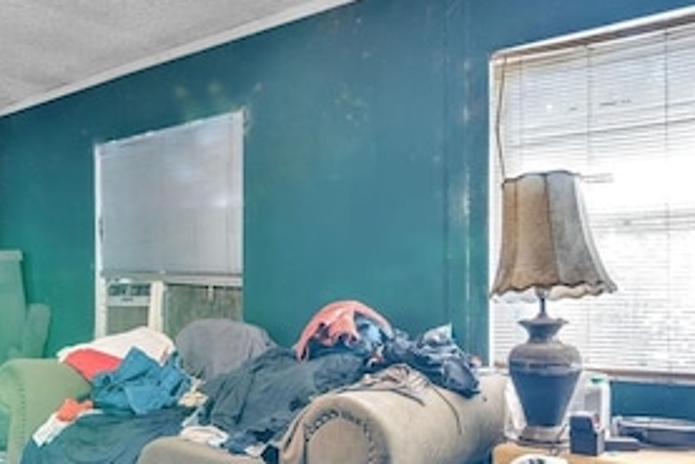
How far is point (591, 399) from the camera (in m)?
2.543
